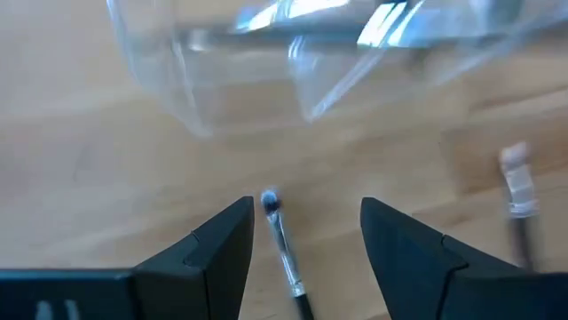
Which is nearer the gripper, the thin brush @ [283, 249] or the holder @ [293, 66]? the thin brush
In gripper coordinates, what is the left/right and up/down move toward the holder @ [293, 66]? 0.7 cm to the left / 5.2 cm up
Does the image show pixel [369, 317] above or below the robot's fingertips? below
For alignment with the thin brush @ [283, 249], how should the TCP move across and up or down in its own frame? 1.1 cm to the left / 3.1 cm down
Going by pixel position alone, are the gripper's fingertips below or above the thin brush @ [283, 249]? above
